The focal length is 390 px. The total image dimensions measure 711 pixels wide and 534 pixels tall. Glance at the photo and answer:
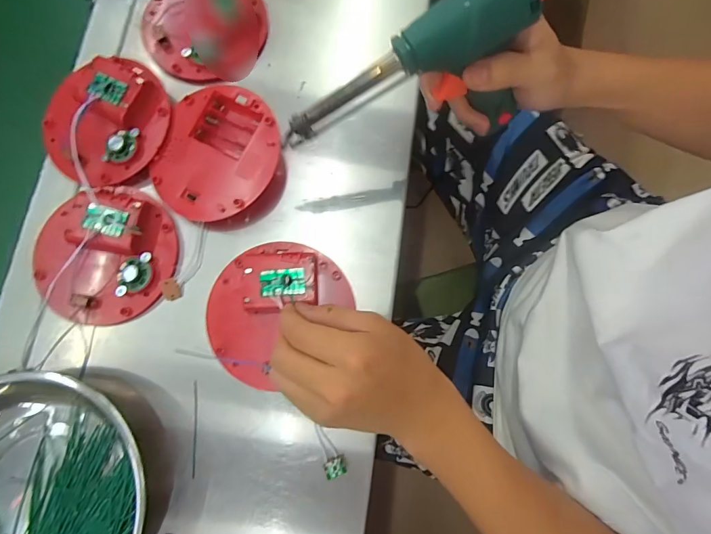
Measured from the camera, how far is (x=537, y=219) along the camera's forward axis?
48.4cm

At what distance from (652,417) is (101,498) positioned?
381 mm

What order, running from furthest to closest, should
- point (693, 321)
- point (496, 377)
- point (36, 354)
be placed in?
point (496, 377), point (36, 354), point (693, 321)

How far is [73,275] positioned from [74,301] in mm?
28

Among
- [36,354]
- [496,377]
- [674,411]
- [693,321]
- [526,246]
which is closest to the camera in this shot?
[674,411]

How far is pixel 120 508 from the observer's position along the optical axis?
0.293m

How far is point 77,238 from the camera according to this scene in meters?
0.328

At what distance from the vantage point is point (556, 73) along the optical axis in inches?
10.88

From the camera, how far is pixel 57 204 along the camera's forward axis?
35.3 cm

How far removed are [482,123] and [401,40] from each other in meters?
0.110

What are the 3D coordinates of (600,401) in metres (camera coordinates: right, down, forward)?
(0.195, 0.107, 0.309)

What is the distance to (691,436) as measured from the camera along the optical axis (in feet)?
0.641

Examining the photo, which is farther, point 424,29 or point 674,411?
point 424,29

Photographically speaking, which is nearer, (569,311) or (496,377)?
(569,311)

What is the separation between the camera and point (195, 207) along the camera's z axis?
33.6 cm

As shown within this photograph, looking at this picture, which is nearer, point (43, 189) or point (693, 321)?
point (693, 321)

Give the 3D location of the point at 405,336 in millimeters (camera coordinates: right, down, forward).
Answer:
(38, 52, 292)

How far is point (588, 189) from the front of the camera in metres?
0.470

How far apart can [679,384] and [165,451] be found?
0.380 metres

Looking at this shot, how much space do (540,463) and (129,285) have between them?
0.381m

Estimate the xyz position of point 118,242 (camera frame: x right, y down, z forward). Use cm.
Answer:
(-19.9, -2.0, 32.6)

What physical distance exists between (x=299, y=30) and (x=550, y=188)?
13.33 inches

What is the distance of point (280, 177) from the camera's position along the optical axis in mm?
385
